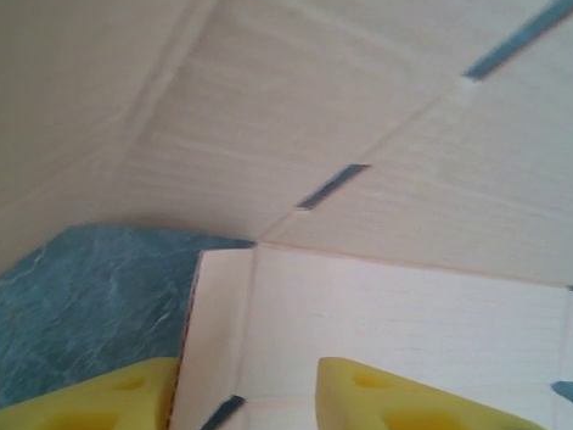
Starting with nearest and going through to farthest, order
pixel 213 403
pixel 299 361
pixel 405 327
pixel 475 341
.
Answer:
pixel 213 403, pixel 299 361, pixel 405 327, pixel 475 341

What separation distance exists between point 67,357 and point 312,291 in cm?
7.8

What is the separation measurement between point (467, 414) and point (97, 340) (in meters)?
0.115

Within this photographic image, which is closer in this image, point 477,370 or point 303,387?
point 303,387

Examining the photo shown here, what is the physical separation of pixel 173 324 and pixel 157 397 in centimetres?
8.8

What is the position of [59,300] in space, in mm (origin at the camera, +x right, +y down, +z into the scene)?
(-72, 27, 145)

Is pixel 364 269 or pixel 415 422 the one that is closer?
pixel 415 422

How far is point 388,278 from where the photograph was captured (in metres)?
0.149

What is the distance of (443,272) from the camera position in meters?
0.163

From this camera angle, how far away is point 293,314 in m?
0.127

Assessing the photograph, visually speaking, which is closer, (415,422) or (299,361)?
(415,422)

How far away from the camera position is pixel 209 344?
9.9cm

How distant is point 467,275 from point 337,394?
10.9cm

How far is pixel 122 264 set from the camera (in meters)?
0.157

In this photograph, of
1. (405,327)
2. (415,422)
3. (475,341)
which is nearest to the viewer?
(415,422)

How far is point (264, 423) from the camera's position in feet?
0.395

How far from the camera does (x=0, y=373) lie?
132 millimetres

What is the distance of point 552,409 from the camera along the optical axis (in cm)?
20.0

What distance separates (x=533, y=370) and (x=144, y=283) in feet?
0.496

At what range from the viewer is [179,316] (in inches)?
6.32

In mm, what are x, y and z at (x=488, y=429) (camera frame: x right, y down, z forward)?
(27, 29, 67)

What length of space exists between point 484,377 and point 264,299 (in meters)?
0.099

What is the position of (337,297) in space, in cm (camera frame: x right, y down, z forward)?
(1.4, 2.3, 13.6)
